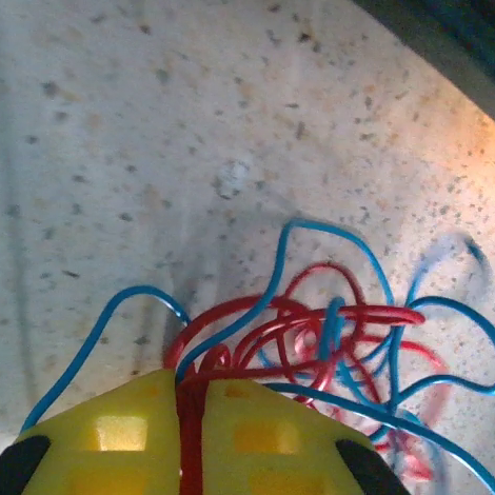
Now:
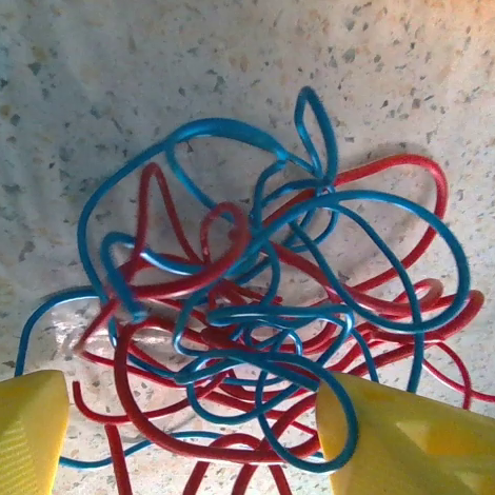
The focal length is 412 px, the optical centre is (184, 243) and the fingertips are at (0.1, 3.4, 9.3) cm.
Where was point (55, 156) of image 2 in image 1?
[245, 255]
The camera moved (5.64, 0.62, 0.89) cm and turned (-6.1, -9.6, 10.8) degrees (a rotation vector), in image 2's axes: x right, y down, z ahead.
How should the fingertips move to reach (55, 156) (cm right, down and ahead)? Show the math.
Same point in image 1: (245, 255)
Lens distortion: small
Corrected for the turn = (245, 255) rotated by (6.1, 9.6, -10.8) degrees = (315, 192)
Shift in x = 315 - 55 = 260 px
Pixels from centre = 315 - 184 = 131 px
Depth = (focal length * move right - pixels from centre * move ahead) / shift = (412 * 5.64 - 131 * 0.89) / 260 = (2323.68 - 116.59) / 260 = 2207.09 / 260 = 8.5 cm
Right of the camera = (x - centre x) * depth / focal length = (55 - 184) * 8.5 / 412 = -2.7 cm
Down from the camera = (y - centre y) * depth / focal length = (156 - 243) * 8.5 / 412 = -1.8 cm
From the fingertips = (right, down, depth) - fingertips = (-2.7, -1.8, 8.5) - (0.1, 3.4, 9.3) = (-2.8, -5.2, -0.8) cm
Is that point where the fingertips would close? no
